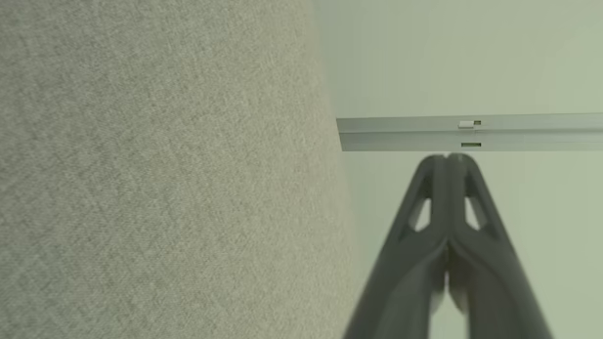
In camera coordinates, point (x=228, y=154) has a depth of 0.271 m.
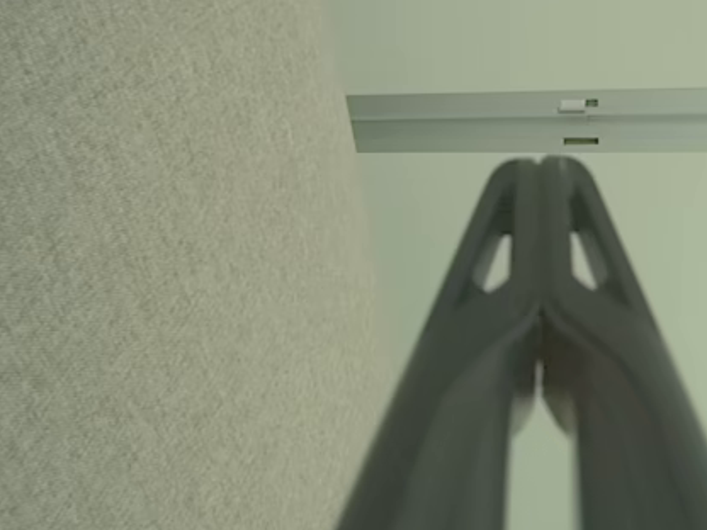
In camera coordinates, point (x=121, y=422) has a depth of 0.257 m.
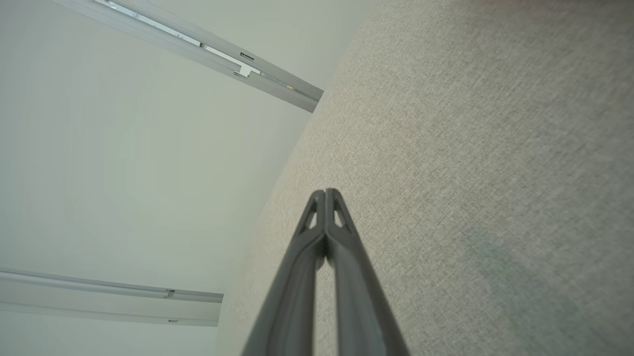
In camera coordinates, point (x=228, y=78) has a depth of 0.631 m.
